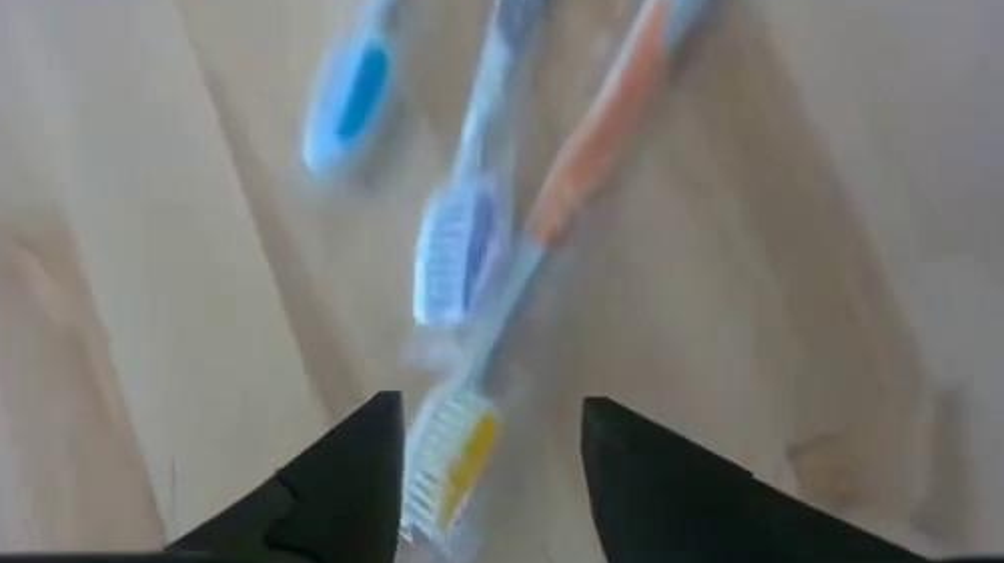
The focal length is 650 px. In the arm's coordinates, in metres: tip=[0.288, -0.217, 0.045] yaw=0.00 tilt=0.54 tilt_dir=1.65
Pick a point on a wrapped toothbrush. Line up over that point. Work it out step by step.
Wrapped toothbrush: at (449, 467)
Where the gripper would land: (487, 426)
Offset right in the image ≈ -0.009 m
Offset up in the image ≈ -0.010 m
Image right, in the arm's axes = (cos(yaw), sin(yaw)) = (cos(0.00), sin(0.00)) = (1.000, 0.000)
Image up, in the arm's axes = (-sin(yaw), cos(yaw)) = (0.000, 1.000)
Move = offset right × image right + offset up × image up = -0.009 × (1.000, 0.000) + (-0.010) × (0.000, 1.000) = (-0.009, -0.010) m
Goal = tip + move = (0.288, -0.217) + (-0.009, -0.010) = (0.279, -0.227) m
Length of the move = √((-0.009)² + (-0.010)²) = 0.013 m
Lined up already (within 0.02 m)? 0.013 < 0.02, so yes
